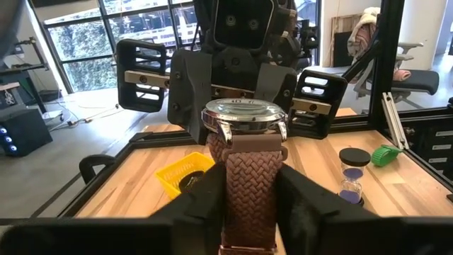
Q1. Quick one: the wristwatch relative to the gripper fingertips, in cm, axes x right, y up, z backward?
A1. -0.3, 2.2, 1.4

